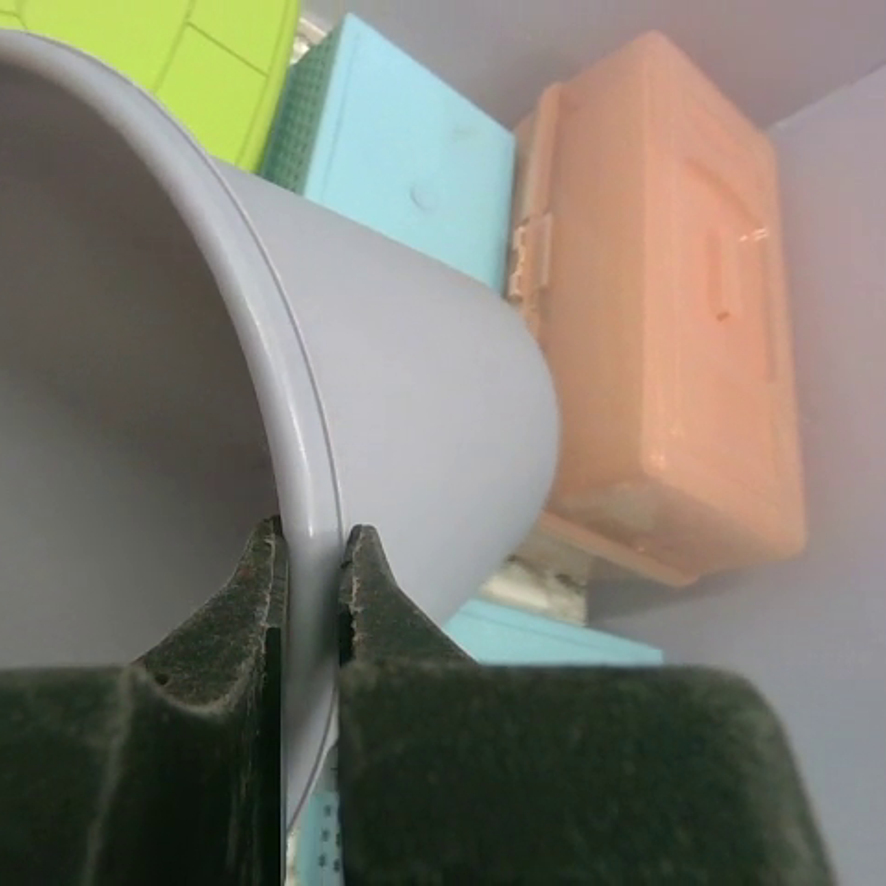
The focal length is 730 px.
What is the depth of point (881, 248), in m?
0.600
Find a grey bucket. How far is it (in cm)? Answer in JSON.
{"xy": [407, 370], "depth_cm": 15.9}
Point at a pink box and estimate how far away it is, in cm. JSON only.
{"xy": [665, 296], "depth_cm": 50.4}
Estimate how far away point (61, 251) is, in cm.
19.9
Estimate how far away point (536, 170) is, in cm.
62.9
